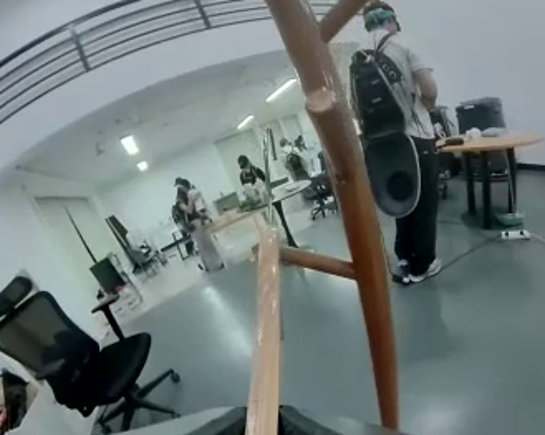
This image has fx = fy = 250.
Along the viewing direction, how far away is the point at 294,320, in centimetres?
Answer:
Roughly 187.3 centimetres.
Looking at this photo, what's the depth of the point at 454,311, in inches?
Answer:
Looks like 52.3 inches.
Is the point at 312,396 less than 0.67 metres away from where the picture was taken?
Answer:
no
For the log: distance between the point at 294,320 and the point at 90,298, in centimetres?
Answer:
370.1 centimetres
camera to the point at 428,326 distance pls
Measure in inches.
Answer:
Around 51.3 inches.
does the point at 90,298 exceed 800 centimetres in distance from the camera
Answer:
no
